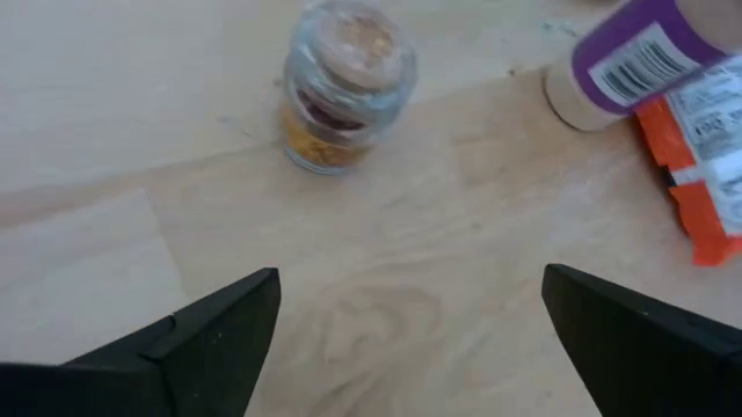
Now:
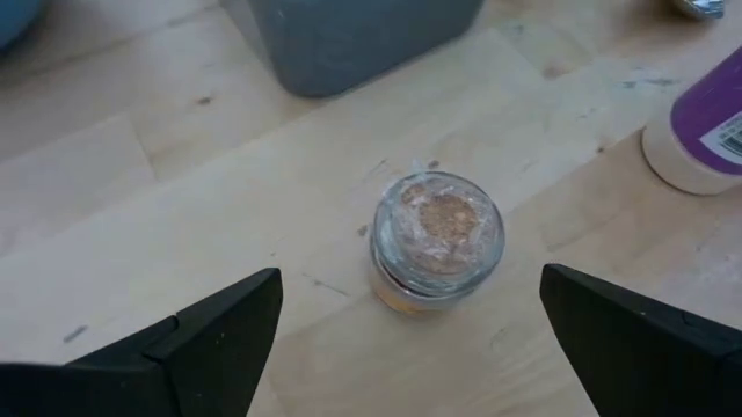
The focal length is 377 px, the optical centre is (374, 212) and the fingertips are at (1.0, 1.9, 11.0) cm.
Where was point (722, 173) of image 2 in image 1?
[600, 109]
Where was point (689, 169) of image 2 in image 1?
[576, 103]
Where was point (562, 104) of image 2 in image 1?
[490, 26]
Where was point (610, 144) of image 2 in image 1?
[520, 69]
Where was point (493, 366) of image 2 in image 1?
[386, 229]
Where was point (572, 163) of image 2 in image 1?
[485, 76]
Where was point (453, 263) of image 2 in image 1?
[368, 77]
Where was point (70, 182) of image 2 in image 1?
out of view
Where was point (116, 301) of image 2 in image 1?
out of view
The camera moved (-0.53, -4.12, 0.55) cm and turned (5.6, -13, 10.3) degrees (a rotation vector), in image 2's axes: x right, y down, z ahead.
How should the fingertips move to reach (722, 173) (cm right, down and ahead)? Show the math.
Match in image 1: (600, 109)
Lens distortion: small
With the camera's turn undone = (600, 109) rotated by (-5.6, 13, -10.3) degrees = (703, 81)
Shift in y = 81 - 173 = -92 px
Pixels from centre = 81 - 212 = -131 px
Depth = (focal length * move down - pixels from centre * move ahead) / shift = (377 * (-4.12) - (-131) * 0.55) / (-92) = (-1553.24 - (-72.05)) / (-92) = -1481.19 / (-92) = 16.1 cm
Right of the camera ~ 15.1 cm
Down from the camera ~ -1.7 cm
Offset = (right, down, depth) - fingertips = (15.1, -1.7, 16.1) - (1.0, 1.9, 11.0) = (14.1, -3.6, 5.1) cm
Between the fingers? no
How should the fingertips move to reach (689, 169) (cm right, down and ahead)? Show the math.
Match in image 1: (576, 103)
Lens distortion: small
With the camera's turn undone = (576, 103) rotated by (-5.6, 13, -10.3) degrees = (670, 81)
Shift in y = 81 - 169 = -88 px
Pixels from centre = 81 - 212 = -131 px
Depth = (focal length * move down - pixels from centre * move ahead) / shift = (377 * (-4.12) - (-131) * 0.55) / (-88) = (-1553.24 - (-72.05)) / (-88) = -1481.19 / (-88) = 16.8 cm
Right of the camera ~ 14.3 cm
Down from the camera ~ -1.9 cm
Offset = (right, down, depth) - fingertips = (14.3, -1.9, 16.8) - (1.0, 1.9, 11.0) = (13.3, -3.8, 5.8) cm
Between the fingers? no
